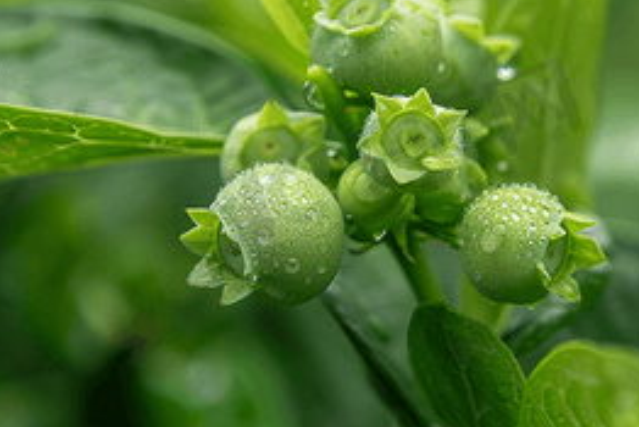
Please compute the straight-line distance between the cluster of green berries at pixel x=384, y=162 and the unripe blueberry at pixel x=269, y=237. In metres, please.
0.010 m
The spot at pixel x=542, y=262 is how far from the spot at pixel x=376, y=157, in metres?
0.014 m
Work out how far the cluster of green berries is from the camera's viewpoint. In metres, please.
0.095 m
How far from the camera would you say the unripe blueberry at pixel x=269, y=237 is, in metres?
0.093 m
